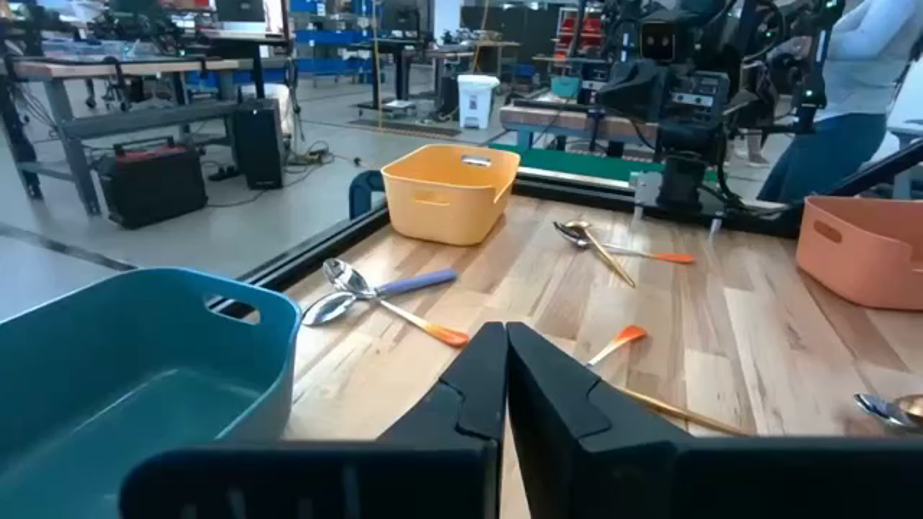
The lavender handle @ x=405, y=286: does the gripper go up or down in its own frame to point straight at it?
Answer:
down
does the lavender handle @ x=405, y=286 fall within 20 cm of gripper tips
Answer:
no
